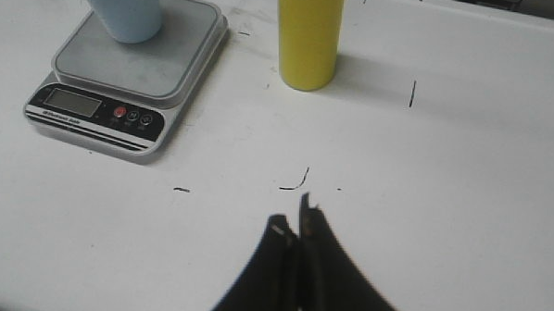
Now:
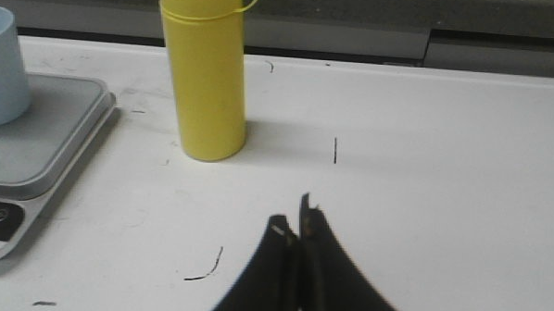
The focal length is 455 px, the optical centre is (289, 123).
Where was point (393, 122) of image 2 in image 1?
[472, 70]
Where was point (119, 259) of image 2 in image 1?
[231, 164]
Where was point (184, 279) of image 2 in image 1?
[279, 187]
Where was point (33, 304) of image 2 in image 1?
[174, 189]
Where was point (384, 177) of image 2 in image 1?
[451, 124]
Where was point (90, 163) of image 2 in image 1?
[207, 79]
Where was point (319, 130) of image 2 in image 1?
[400, 70]
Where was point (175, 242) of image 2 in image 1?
[272, 157]
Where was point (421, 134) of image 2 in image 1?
[496, 86]
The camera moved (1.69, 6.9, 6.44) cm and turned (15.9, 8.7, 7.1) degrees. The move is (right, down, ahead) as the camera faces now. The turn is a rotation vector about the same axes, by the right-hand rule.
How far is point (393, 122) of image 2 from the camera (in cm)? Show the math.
In image 1: (472, 70)
Lens distortion: small
Corrected for the turn = (472, 70) rotated by (-15.9, -8.7, -7.1) degrees = (396, 179)
Shift in y = 179 - 122 = 57 px
Pixels from centre = 179 - 123 = 56 px
Depth = (focal length · move down - pixels from centre · move ahead) / shift = (455 · 6.9 - 56 · 6.44) / 57 = (3139.5 - 360.64) / 57 = 2778.86 / 57 = 48.8 cm
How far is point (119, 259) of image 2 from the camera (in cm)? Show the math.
In image 1: (231, 164)
Lens distortion: small
Corrected for the turn = (231, 164) rotated by (-15.9, -8.7, -7.1) degrees = (166, 314)
Shift in y = 314 - 259 = 55 px
Pixels from centre = 314 - 123 = 191 px
Depth = (focal length · move down - pixels from centre · move ahead) / shift = (455 · 6.9 - 191 · 6.44) / 55 = (3139.5 - 1230.04) / 55 = 1909.46 / 55 = 34.7 cm
